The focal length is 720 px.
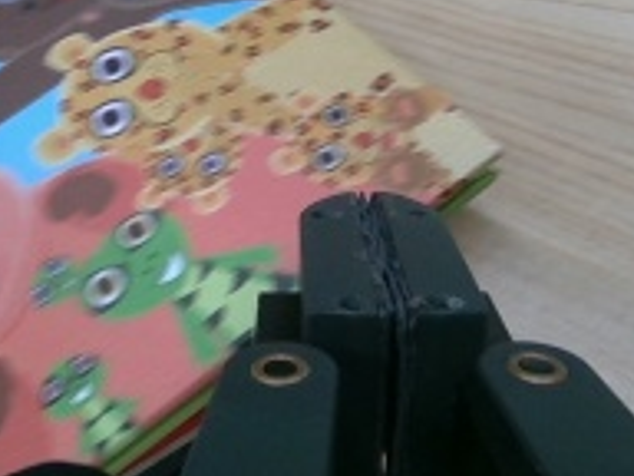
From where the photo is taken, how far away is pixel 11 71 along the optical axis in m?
0.14

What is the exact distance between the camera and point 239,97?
132 millimetres

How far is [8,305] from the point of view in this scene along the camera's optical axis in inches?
4.66

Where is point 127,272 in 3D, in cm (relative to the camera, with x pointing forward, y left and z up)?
(11.8, 3.1, -0.6)

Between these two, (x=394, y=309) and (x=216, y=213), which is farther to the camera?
(x=216, y=213)

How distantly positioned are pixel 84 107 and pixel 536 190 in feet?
0.29

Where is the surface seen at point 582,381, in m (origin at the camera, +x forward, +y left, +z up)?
(0.069, -0.025, -0.014)

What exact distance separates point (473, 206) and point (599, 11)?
57mm

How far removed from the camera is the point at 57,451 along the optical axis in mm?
106

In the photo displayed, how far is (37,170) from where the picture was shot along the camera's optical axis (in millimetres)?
131

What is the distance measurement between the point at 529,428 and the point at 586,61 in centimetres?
11.1

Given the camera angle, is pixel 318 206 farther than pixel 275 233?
No

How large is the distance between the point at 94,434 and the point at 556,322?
7.8 centimetres

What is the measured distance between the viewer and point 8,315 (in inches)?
4.62

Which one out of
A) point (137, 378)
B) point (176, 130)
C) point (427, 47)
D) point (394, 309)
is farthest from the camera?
point (427, 47)

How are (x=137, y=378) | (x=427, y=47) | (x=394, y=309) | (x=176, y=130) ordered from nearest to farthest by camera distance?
(x=394, y=309) → (x=137, y=378) → (x=176, y=130) → (x=427, y=47)

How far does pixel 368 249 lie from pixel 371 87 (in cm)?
5.2

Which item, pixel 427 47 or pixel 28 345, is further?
pixel 427 47

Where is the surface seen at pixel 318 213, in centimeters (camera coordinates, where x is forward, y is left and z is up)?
(9.3, 0.0, 0.3)

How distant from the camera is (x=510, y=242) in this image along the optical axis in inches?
5.28

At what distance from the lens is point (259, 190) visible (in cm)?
12.2

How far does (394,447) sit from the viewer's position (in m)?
0.08
